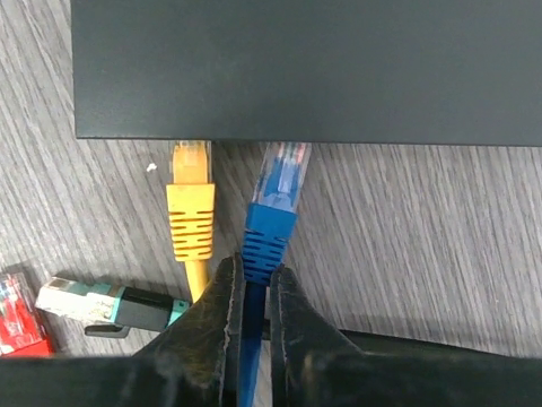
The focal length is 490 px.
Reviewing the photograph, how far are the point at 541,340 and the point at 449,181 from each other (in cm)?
7.2

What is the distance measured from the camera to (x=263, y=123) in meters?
0.126

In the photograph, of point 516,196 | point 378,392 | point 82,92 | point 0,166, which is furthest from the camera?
point 516,196

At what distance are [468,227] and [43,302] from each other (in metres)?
0.141

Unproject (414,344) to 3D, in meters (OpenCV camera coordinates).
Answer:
(0.051, 0.049, 0.170)

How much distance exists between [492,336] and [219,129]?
0.126 metres

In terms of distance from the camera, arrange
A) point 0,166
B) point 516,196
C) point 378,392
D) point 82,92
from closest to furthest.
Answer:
point 378,392 → point 82,92 → point 0,166 → point 516,196

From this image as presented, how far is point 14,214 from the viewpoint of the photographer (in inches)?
5.73

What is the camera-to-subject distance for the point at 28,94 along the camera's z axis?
0.142 meters

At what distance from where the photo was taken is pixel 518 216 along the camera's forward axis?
171 mm

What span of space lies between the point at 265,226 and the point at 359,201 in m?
0.042

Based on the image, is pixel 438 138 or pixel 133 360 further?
pixel 438 138

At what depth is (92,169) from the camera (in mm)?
147

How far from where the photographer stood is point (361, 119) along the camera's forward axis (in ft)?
0.427

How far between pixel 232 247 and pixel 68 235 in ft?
0.165

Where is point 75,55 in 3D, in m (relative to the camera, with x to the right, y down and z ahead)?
(-0.048, -0.036, 0.119)

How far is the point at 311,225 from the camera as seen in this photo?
6.29 inches

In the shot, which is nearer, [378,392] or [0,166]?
[378,392]

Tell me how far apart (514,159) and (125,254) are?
0.438ft

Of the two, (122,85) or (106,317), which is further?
(106,317)

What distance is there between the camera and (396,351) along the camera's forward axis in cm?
16.8

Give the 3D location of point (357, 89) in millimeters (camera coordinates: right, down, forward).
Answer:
(23, -30, 129)

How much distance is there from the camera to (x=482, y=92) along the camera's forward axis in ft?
0.446
